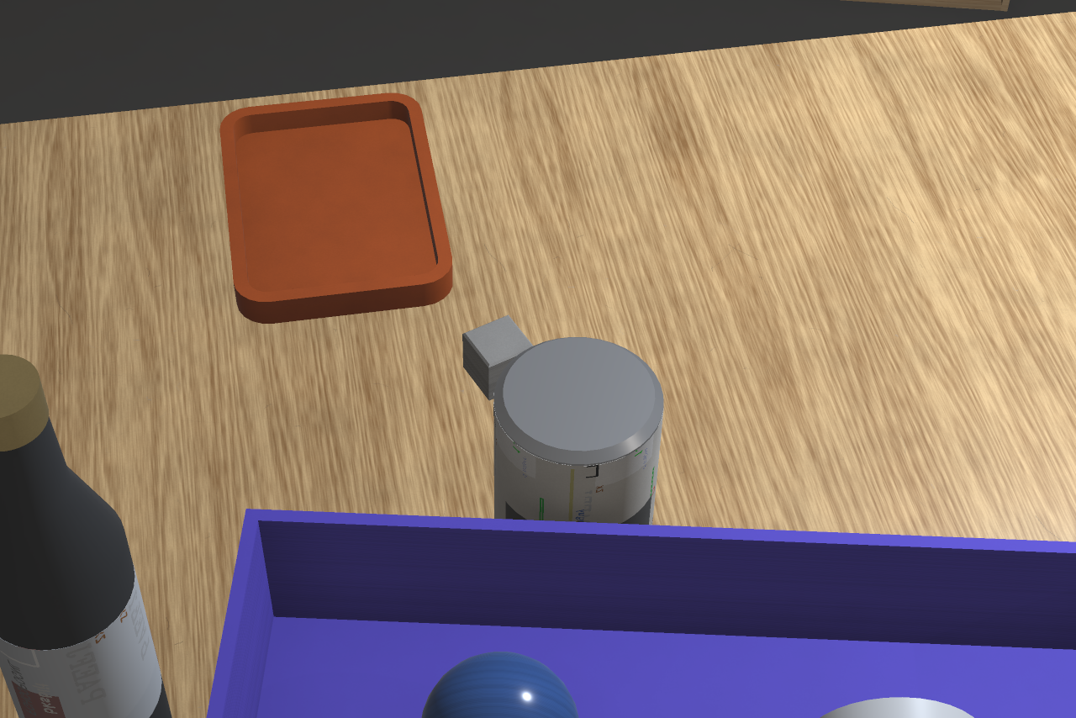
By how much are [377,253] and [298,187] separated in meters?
0.072

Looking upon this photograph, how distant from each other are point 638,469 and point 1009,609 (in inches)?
7.04

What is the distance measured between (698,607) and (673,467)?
10.5cm

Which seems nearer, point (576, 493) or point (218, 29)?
point (576, 493)

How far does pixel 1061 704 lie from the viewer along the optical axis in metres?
0.802

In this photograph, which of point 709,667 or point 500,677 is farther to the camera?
point 709,667

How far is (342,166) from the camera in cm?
104.2

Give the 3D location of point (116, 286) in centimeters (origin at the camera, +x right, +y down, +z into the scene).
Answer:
(-22.8, -3.9, 97.8)

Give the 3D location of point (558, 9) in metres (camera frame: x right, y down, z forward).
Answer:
(0.028, -0.477, 2.468)

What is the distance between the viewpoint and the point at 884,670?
813 mm

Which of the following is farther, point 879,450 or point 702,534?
point 879,450

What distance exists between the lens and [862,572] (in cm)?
78.5

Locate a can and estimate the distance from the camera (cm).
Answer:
[577,434], 76.6 cm

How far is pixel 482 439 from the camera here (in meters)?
0.908

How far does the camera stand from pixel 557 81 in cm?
110.3

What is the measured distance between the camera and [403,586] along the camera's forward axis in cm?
80.7

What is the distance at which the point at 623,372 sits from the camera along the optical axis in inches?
31.13

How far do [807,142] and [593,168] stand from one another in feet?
0.424
